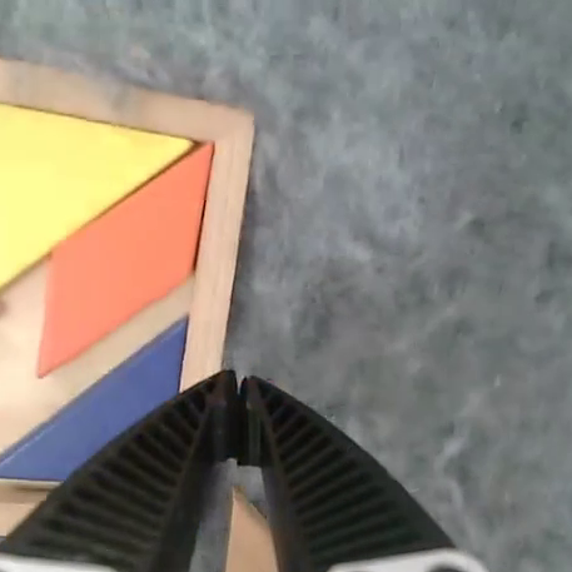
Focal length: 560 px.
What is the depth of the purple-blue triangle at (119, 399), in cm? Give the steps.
Real size ≈ 5.7 cm
Edges: (16, 479), (183, 352)
Size in pixels = sqrt((183 - 16)^2 + (479 - 352)^2) = 210 px
Depth = focal length * real size / size in pixels = 560 * 5.7 / 210 = 15.2 cm
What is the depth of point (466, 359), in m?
0.18
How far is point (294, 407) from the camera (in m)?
0.12
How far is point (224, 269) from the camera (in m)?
0.16
